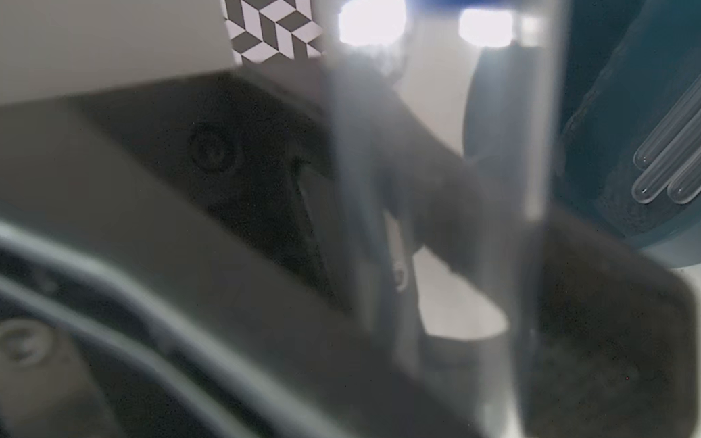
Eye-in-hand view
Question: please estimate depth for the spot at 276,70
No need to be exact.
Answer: 8 centimetres.

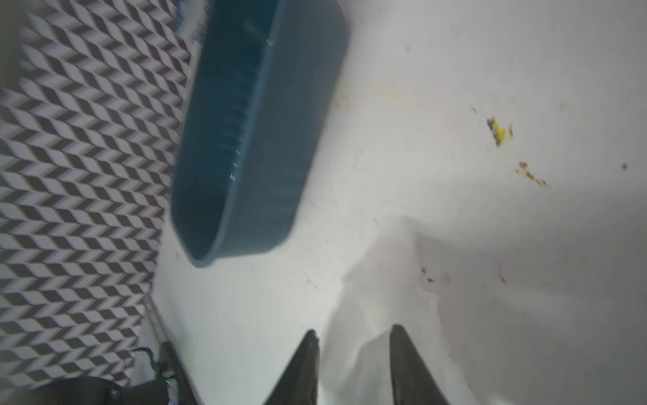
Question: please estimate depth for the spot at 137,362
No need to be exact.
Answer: 49 centimetres.

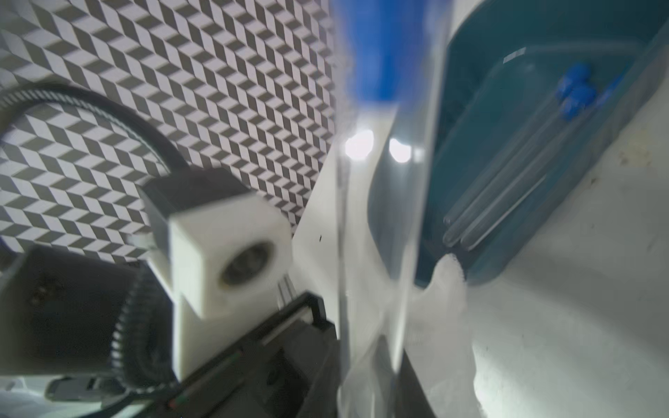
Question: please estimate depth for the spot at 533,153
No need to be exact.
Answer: 24 centimetres.

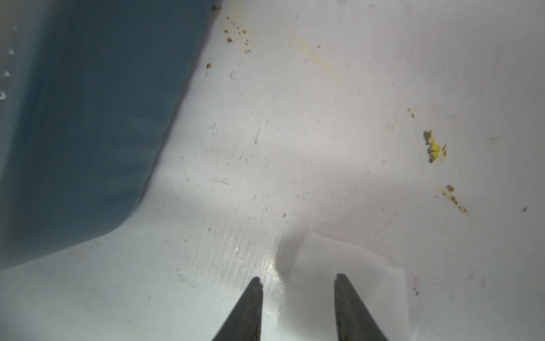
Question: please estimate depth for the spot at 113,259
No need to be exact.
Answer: 13 centimetres.

